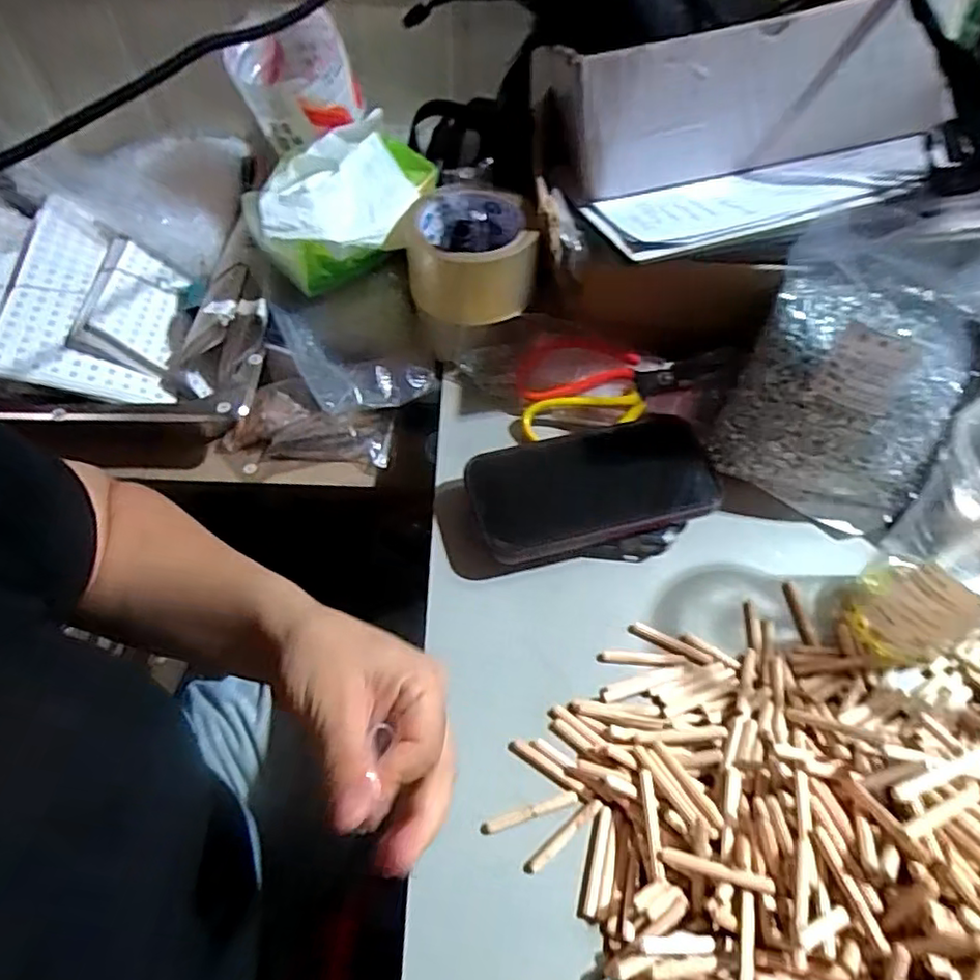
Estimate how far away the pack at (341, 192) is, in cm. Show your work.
Edges: (271, 261), (424, 157)
Physical span ≈ 14.1 cm
Apparent span = sqrt((424 - 271)^2 + (261 - 157)^2) = 185 px
Focal length ≈ 660 px
Distance from the camera = focal length * physical span / apparent span = 660 * 14.1 / 185 = 50.3 cm
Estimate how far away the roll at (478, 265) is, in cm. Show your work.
Edges: (468, 186), (468, 328)
Physical span ≈ 10.6 cm
Apparent span = 328 - 186 = 142 px
Distance from the camera = focal length * physical span / apparent span = 660 * 10.6 / 142 = 49.3 cm
